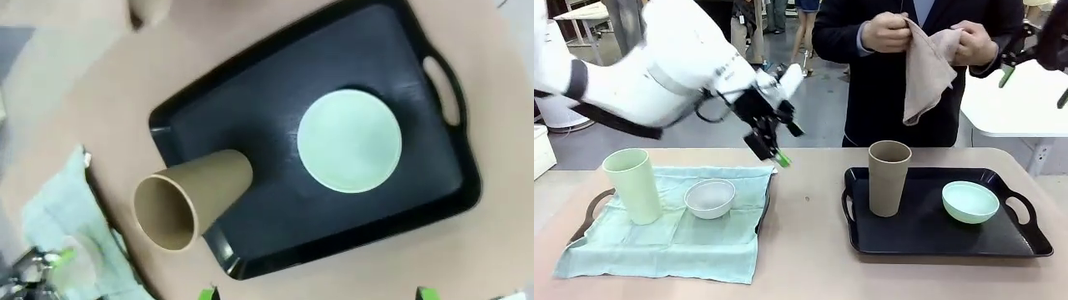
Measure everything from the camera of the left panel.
Query: Work out how far the round mint-green bowl @ (348, 141) is from the camera's viewpoint.
Result: 38.0 centimeters.
Query: How wide does the round mint-green bowl @ (348, 141) measure?
Result: 11.3 centimeters.
Query: How far from the tan tabletop @ (88, 83) is the black handled plastic tray @ (291, 83)?
Result: 37.7 centimeters.
